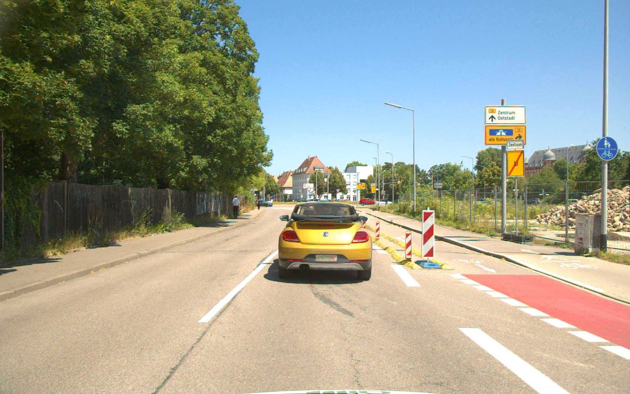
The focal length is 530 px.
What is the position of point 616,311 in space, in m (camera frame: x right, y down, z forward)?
(4.33, 1.64, 7.75)

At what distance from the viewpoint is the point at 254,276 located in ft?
34.9

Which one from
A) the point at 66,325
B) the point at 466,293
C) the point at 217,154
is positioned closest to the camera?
the point at 66,325

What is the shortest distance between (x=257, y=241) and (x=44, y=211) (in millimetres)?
7874

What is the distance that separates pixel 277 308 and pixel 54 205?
1094 centimetres

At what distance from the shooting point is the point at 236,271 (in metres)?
11.4

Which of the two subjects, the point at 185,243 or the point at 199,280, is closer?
the point at 199,280

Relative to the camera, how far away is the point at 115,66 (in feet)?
48.4

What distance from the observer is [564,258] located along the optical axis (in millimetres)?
13803

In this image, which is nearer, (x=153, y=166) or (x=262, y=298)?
(x=262, y=298)

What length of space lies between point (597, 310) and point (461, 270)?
4.17 metres

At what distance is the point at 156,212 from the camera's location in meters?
25.1

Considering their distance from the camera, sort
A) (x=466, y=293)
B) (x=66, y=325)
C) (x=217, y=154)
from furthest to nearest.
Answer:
1. (x=217, y=154)
2. (x=466, y=293)
3. (x=66, y=325)

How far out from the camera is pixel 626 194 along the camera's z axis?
29315 mm

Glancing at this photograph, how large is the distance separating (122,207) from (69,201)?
4423 mm

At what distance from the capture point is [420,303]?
315 inches

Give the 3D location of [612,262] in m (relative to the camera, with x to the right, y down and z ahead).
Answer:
(7.18, 1.61, 12.99)

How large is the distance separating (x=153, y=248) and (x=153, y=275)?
5.74 m

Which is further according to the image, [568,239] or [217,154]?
[217,154]

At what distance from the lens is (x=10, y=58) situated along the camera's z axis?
30.6ft

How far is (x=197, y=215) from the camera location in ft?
96.5

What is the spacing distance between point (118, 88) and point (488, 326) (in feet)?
42.1

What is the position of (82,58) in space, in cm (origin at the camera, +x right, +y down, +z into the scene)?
(-563, -305, 1253)
